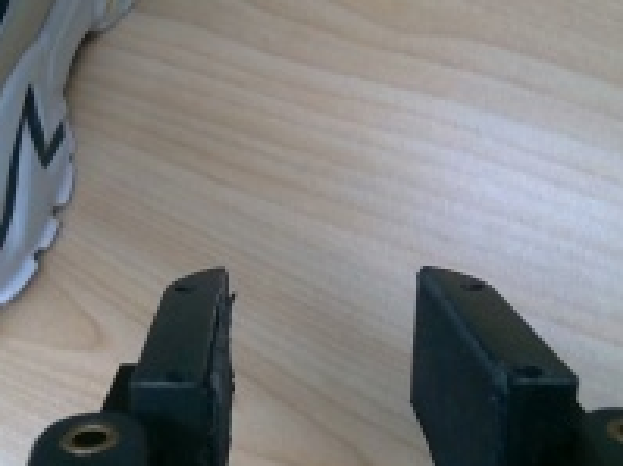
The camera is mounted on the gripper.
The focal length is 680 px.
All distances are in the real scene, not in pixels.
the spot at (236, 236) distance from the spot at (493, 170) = 7.5 cm
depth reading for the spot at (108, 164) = 19.9 cm
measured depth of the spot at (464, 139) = 20.1 cm
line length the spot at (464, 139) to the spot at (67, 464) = 16.1 cm
